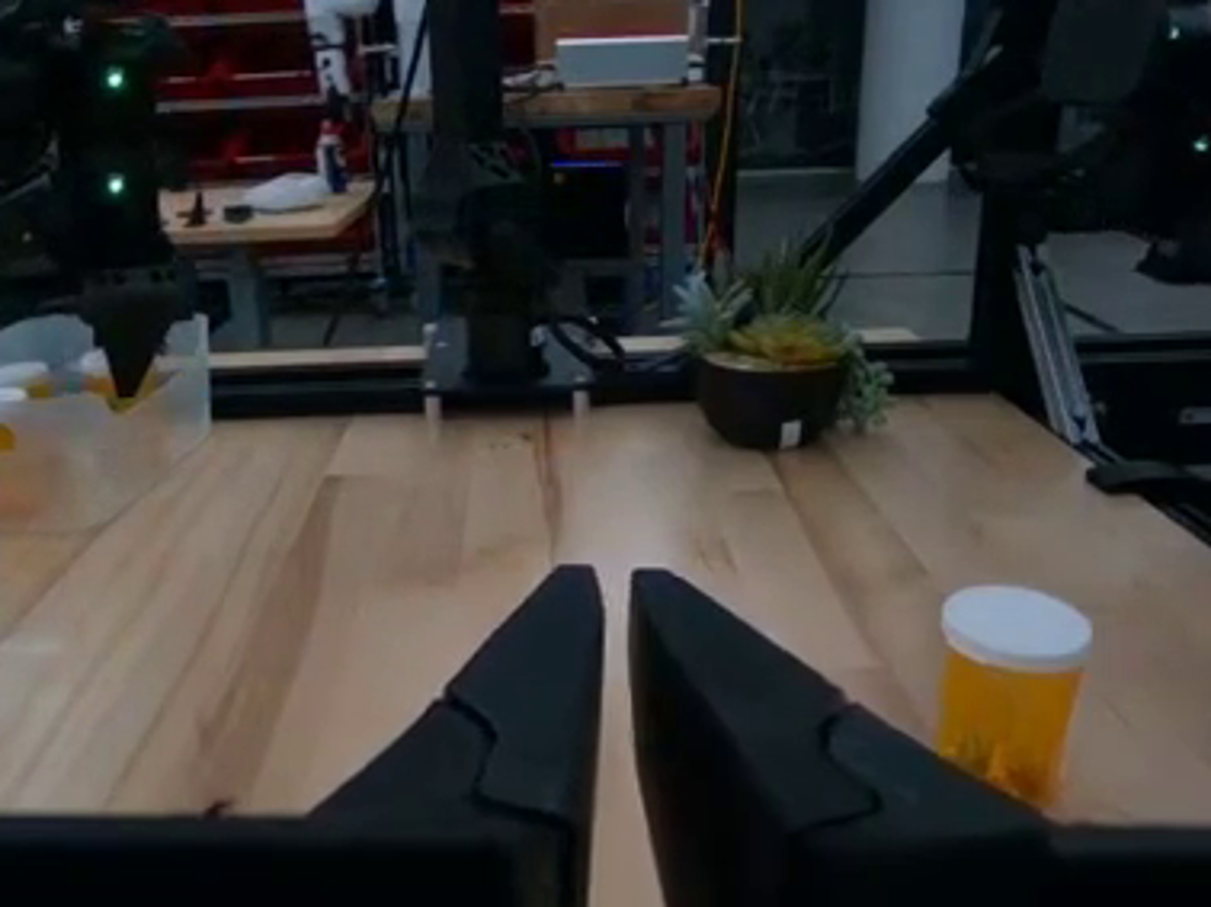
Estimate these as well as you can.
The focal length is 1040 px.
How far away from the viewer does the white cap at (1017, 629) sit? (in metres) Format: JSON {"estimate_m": 0.337}
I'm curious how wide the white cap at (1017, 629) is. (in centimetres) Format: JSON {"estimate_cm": 4.6}
